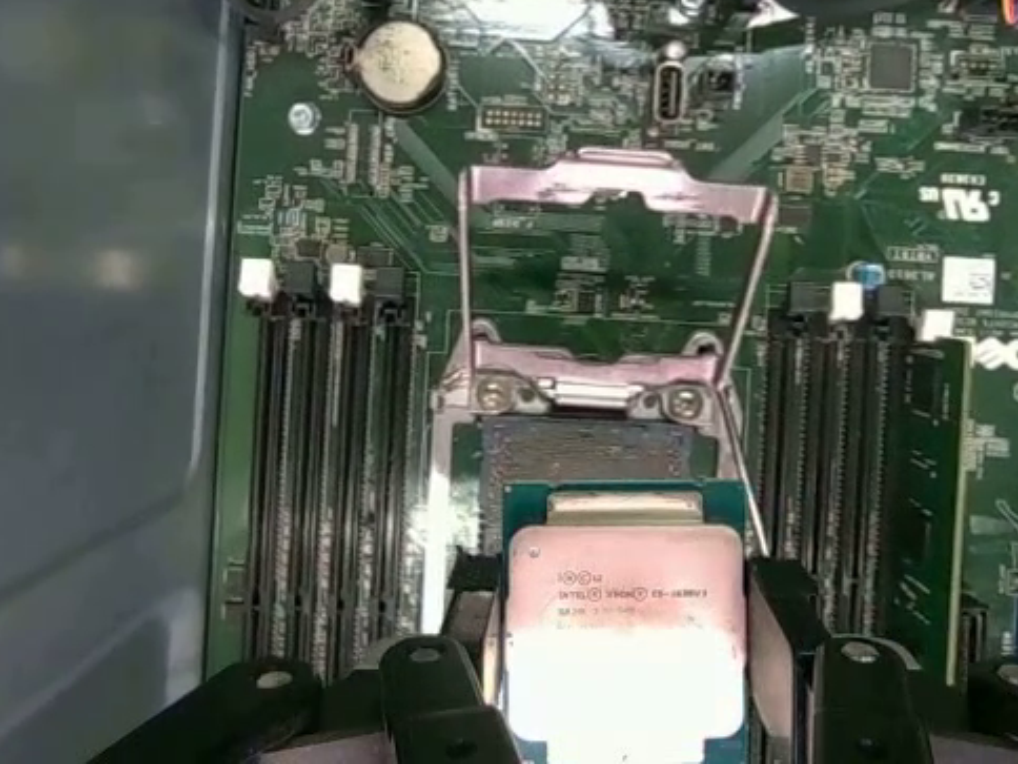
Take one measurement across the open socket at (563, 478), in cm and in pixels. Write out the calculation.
Actual size: about 5.7 cm
Edge pixels: (480, 481), (711, 473)
Size in pixels = sqrt((711 - 480)^2 + (481 - 473)^2) = 231 px
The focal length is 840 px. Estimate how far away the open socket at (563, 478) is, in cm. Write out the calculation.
Depth = focal length * actual size / size in pixels = 840 * 5.7 / 231 = 20.7 cm
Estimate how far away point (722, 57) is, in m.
0.21
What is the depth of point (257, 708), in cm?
9.8
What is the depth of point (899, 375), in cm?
20.5
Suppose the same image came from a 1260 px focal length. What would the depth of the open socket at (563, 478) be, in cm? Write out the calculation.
Depth = focal length * actual size / size in pixels = 1260 * 5.7 / 231 = 31.1 cm
